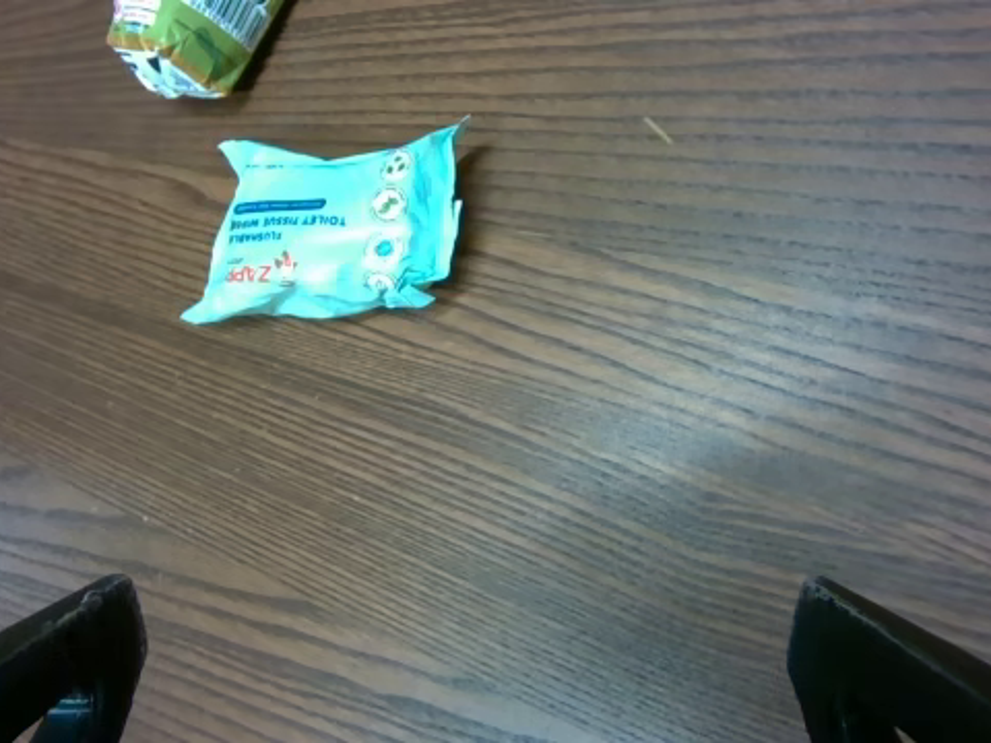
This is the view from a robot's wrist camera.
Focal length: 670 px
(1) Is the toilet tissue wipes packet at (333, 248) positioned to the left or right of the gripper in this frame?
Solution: Left.
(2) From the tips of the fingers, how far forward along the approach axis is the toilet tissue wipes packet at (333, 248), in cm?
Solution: 17.6 cm.
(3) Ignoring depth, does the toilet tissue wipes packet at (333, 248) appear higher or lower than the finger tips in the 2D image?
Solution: Higher.
